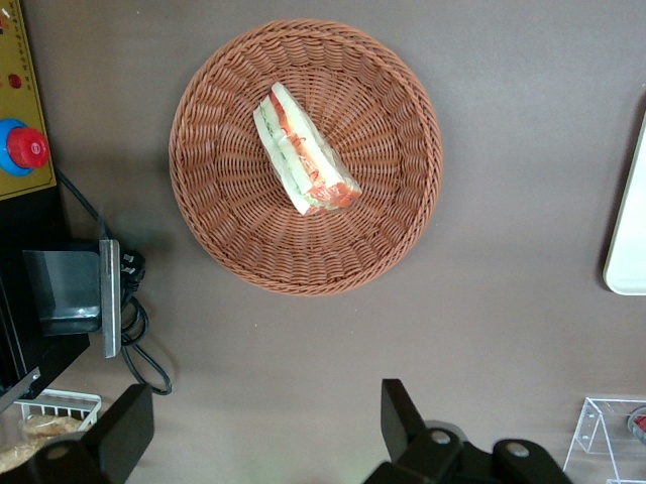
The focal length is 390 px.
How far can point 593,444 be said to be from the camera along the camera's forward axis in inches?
23.89

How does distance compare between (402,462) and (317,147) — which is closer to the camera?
(402,462)

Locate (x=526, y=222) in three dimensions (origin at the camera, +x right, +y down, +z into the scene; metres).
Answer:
(0.253, -0.031, 0.492)

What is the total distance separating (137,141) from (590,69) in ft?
1.73

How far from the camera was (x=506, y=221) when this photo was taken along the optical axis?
0.49m

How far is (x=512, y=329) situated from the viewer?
21.39 inches

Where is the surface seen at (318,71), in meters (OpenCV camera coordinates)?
(-0.008, -0.193, 0.428)

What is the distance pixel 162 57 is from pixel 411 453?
1.572ft

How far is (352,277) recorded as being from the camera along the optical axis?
18.16 inches

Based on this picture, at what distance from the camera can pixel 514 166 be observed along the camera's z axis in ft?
1.54

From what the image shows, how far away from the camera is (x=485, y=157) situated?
467 millimetres

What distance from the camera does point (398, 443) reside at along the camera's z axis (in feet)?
0.40

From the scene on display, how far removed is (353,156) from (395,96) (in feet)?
0.26

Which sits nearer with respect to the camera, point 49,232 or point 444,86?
point 444,86

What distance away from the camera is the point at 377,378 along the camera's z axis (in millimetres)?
576

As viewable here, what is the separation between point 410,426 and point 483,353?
0.50 meters

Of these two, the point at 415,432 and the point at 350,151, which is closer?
the point at 415,432

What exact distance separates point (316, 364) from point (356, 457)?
0.19 m

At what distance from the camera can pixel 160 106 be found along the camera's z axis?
0.46m

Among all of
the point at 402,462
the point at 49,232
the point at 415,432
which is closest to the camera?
the point at 402,462

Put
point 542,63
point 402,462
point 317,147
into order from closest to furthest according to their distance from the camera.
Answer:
point 402,462, point 317,147, point 542,63

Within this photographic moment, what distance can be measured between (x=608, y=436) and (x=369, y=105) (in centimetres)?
61.5

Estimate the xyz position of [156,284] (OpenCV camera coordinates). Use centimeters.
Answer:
(-23.1, 5.2, 53.4)
